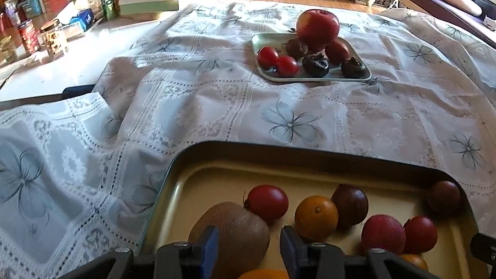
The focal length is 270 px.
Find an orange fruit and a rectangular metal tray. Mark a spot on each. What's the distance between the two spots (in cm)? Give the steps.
Orange fruit: pixel (316, 213), depth ~ 20.8 cm
Rectangular metal tray: pixel (276, 39), depth ~ 45.0 cm
Gap across the image ~ 26.9 cm
Depth gap = 45.0 - 20.8 = 24.2 cm
Straight-line distance = sqrt(gap across the image**2 + depth gap**2) = sqrt(26.9**2 + 24.2**2) = 36.2 cm
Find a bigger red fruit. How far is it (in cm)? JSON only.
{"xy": [316, 26], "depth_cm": 39.0}
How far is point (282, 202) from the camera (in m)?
0.228
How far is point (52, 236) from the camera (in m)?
0.155
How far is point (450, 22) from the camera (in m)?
1.006
